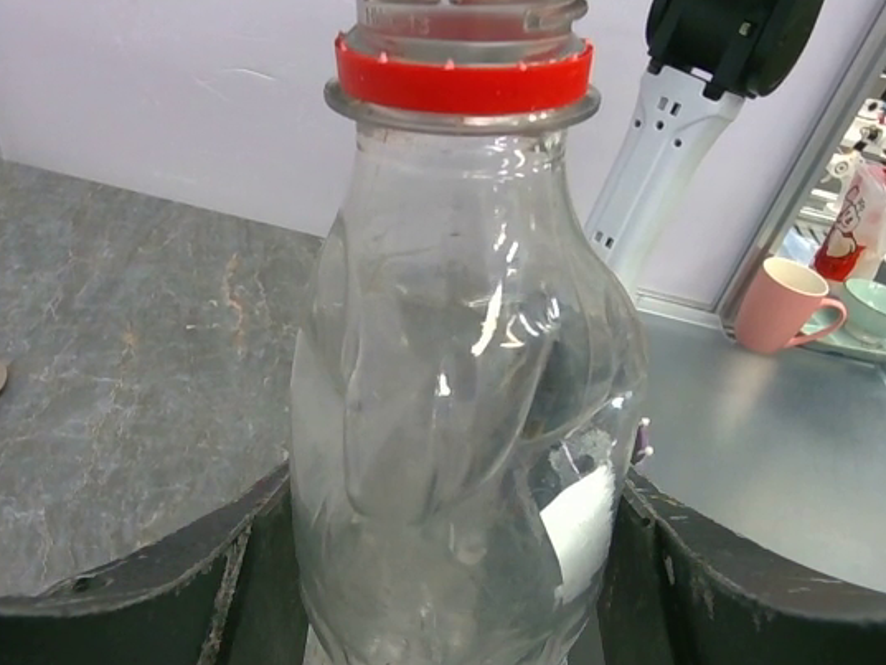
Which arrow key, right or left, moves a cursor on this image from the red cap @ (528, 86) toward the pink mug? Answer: Right
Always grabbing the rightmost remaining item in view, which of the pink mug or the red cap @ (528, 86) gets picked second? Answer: The red cap
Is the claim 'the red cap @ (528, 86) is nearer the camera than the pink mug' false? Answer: No
